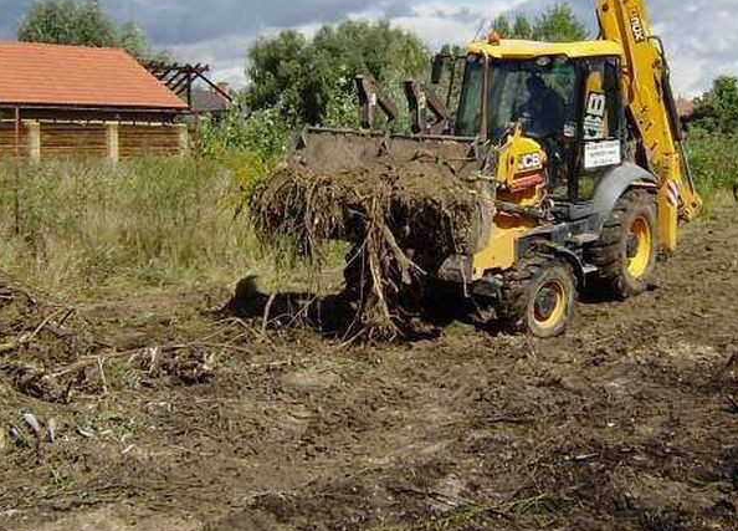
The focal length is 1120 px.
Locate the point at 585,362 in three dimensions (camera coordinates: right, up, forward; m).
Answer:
(1.60, -0.71, 8.28)

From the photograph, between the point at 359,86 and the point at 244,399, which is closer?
the point at 244,399

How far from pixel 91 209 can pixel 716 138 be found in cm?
1396

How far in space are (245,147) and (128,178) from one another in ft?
15.7

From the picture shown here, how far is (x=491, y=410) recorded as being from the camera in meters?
7.16

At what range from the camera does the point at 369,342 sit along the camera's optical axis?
876 centimetres

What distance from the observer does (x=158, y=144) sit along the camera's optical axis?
19423mm

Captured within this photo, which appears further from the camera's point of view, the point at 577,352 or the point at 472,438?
the point at 577,352

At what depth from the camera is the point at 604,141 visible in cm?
994

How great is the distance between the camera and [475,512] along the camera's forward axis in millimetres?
5295

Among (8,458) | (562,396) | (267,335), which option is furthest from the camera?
(267,335)

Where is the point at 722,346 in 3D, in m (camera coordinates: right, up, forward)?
(2.77, -0.63, 8.72)

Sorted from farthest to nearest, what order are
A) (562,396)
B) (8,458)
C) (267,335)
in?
(267,335)
(562,396)
(8,458)

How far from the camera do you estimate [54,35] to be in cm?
5523

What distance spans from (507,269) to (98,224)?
5688mm

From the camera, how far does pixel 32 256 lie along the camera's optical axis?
39.5 feet

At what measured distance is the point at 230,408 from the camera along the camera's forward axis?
7.20 metres

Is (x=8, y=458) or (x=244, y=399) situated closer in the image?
(x=8, y=458)

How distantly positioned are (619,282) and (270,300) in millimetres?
3257

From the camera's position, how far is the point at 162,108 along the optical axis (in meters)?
37.0

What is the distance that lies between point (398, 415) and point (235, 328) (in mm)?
2413

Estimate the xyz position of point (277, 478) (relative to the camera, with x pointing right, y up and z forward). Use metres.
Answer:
(-0.48, -1.12, 6.02)

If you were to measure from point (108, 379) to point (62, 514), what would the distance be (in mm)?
1971
